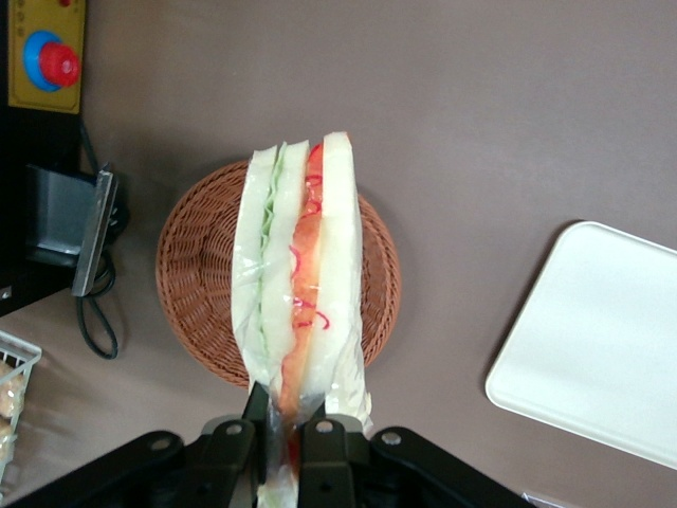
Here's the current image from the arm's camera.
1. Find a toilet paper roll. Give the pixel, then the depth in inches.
no toilet paper roll in view
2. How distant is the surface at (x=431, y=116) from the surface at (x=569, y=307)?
11.5 in
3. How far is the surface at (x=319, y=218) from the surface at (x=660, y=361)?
22.5 in
